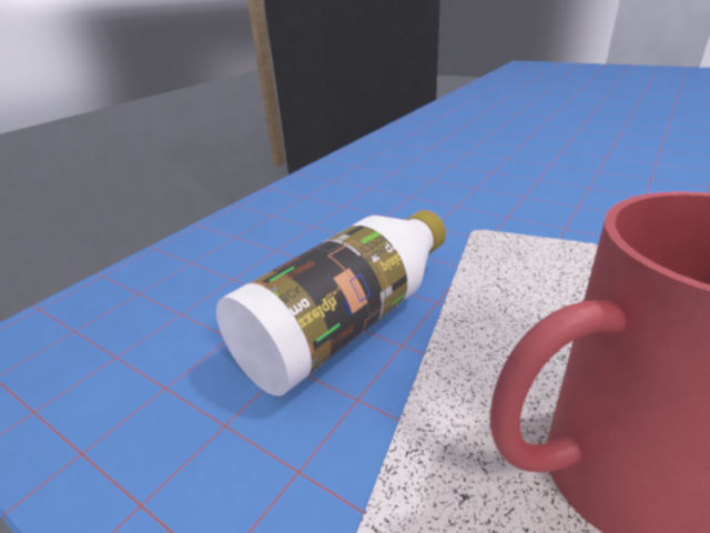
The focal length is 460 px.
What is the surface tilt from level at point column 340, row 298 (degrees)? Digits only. 55
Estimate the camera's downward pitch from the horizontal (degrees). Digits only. 32
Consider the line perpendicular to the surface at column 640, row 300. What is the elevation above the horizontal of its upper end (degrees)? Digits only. 0
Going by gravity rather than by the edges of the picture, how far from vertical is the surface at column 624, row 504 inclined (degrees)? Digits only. 0
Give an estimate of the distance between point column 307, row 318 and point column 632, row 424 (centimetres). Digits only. 13.8
